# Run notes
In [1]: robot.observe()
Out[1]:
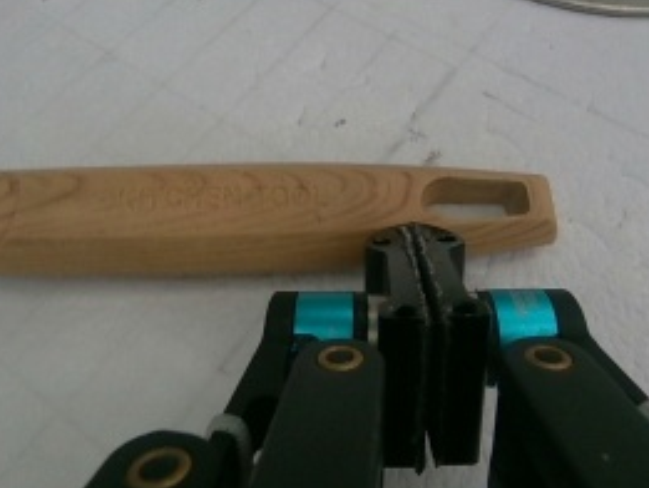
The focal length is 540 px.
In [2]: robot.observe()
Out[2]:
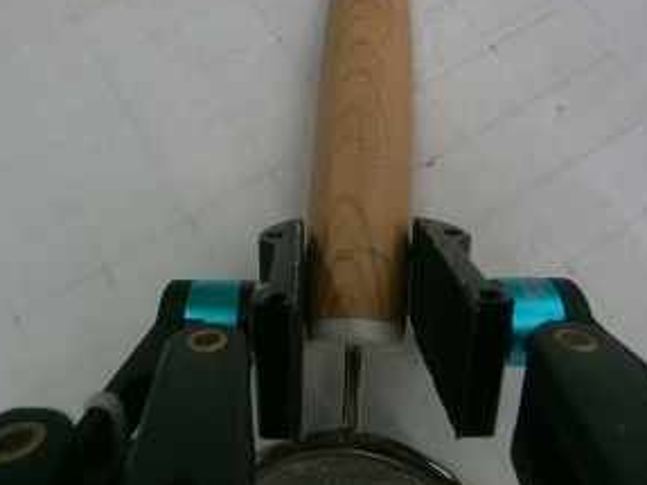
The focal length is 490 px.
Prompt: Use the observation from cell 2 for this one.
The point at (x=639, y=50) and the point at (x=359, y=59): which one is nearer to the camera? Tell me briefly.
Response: The point at (x=359, y=59).

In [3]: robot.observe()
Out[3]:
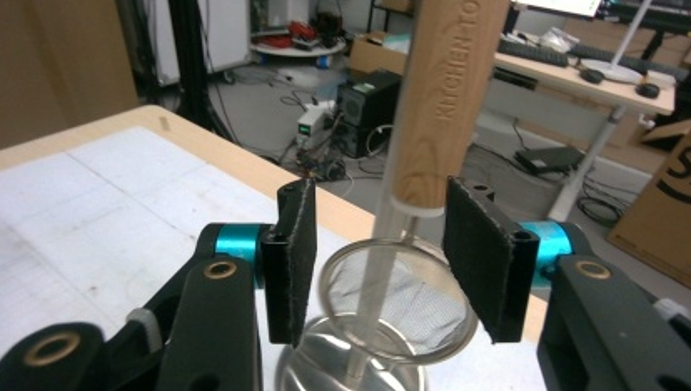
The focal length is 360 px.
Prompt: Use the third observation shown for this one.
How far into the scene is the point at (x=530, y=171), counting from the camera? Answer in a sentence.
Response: It's roughly 192.3 cm from the lens.

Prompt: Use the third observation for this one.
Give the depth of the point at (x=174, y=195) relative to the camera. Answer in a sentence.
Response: The depth is 53.0 cm.

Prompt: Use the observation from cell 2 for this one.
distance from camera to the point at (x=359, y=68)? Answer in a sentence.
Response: I'd say 10.2 cm.

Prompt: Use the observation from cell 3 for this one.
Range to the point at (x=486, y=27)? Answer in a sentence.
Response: The camera is 14.4 cm from the point at (x=486, y=27).

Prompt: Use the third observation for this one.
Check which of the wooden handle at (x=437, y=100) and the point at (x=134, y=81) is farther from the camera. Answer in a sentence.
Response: The point at (x=134, y=81) is farther.

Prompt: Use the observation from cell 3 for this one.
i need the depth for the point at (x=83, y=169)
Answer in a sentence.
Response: It's 55.4 cm away.

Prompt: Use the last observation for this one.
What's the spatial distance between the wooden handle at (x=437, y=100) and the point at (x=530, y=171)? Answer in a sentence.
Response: I get 199.6 cm.

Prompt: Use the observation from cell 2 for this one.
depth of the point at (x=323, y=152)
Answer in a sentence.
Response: The camera is 9.7 cm from the point at (x=323, y=152).

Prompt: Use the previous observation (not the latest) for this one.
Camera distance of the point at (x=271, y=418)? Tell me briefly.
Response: Looks like 7.3 cm.

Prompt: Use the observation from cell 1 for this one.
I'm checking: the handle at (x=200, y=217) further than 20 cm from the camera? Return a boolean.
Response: False

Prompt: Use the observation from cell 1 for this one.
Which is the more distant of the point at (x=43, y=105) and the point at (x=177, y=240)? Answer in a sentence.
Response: The more distant is the point at (x=43, y=105).

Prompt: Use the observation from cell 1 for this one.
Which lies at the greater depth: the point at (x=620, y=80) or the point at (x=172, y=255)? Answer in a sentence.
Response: That would be the point at (x=620, y=80).

